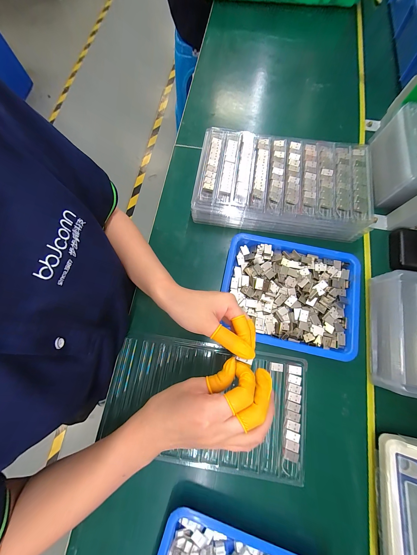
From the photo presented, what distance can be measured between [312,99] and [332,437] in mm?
698

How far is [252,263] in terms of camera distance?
348 millimetres

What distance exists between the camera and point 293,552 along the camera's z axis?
0.248m

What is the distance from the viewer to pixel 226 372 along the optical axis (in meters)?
0.221

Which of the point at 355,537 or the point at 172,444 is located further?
the point at 355,537

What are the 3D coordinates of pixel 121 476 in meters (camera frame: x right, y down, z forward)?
(-0.088, 0.201, 0.206)

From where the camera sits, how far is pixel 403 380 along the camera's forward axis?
27.2cm

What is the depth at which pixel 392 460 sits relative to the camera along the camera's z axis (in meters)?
0.261

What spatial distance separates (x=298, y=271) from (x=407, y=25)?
25.56 inches

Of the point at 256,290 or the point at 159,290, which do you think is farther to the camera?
the point at 256,290

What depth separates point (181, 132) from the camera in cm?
45.6

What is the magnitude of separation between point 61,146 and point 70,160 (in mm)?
14

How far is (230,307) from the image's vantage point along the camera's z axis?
0.237 meters

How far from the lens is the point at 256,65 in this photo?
51.1 cm

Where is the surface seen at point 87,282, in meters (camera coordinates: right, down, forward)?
(-0.133, 0.005, 0.224)

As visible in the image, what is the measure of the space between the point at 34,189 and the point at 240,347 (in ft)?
0.803

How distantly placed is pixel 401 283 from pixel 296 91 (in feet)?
1.642

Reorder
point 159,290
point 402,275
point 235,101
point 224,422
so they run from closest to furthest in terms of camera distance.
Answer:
point 224,422 < point 159,290 < point 402,275 < point 235,101

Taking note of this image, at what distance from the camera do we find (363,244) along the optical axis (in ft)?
1.166

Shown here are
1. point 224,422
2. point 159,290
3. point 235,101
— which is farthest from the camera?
point 235,101

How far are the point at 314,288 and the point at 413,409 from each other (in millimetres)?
218

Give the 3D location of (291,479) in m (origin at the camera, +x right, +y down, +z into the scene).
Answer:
(0.114, 0.277, 0.278)

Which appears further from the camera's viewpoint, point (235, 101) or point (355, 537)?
point (235, 101)
